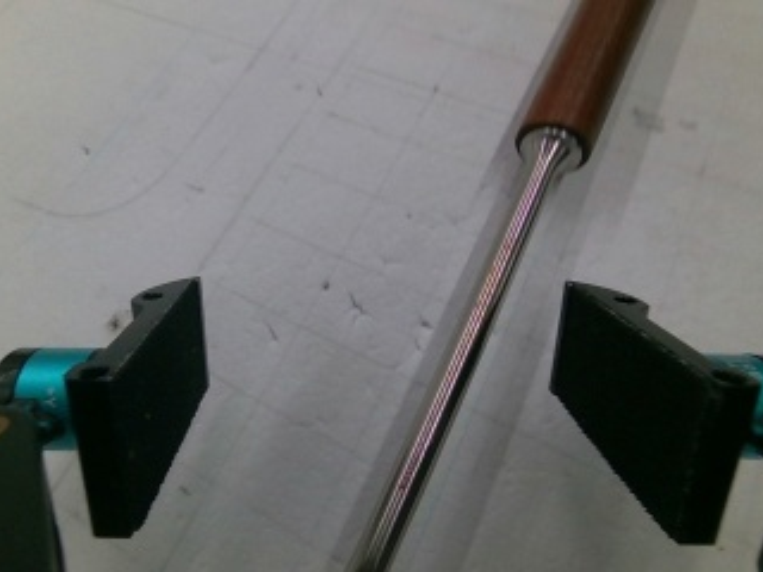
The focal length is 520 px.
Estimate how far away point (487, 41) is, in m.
0.152
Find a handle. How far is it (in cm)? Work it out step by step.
Pixel: (573, 101)
Endpoints: (556, 59), (618, 84)
Size in pixels = sqrt((618 - 556)^2 + (84 - 59)^2) = 67 px
Actual size: about 1.6 cm
Distance = focal length * actual size / size in pixels = 520 * 1.6 / 67 = 12.4 cm
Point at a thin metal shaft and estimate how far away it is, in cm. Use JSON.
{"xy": [551, 153], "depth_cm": 11.6}
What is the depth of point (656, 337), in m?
0.073
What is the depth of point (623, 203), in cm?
12.6
